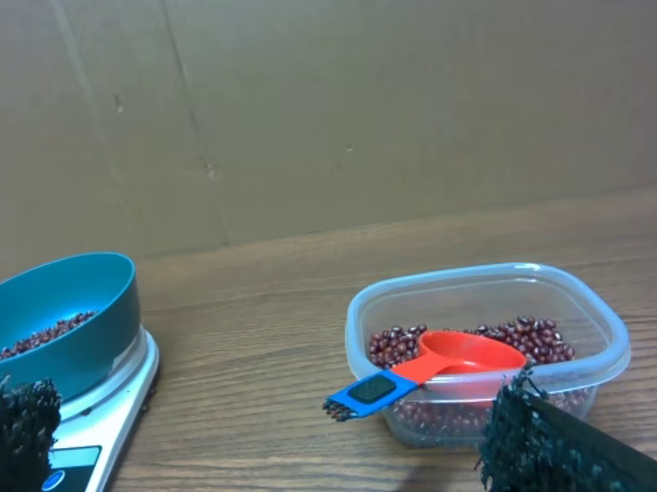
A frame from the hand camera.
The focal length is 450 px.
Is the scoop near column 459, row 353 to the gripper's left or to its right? To reach the scoop near column 459, row 353, the hand has to go right.
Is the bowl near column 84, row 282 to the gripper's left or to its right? To reach the bowl near column 84, row 282, the hand has to go left.
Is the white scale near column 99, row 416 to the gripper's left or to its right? To reach the white scale, the hand has to go left.
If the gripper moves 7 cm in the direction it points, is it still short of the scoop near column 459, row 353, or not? Yes
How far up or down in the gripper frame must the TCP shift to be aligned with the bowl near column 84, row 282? The TCP, moving up or down in the end effector's frame to center on the bowl near column 84, row 282, needs to go 14.8 cm down.
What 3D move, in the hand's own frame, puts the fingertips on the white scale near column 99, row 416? Using the gripper's own axes, the move from the fingertips to the white scale near column 99, row 416 is 14.1 cm to the left, 19.6 cm down and 18.7 cm forward.
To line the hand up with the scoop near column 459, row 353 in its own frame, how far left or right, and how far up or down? The in-plane displacement from the gripper axis to the scoop near column 459, row 353 amounts to 11.5 cm to the right and 10.9 cm down.
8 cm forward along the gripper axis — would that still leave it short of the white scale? Yes
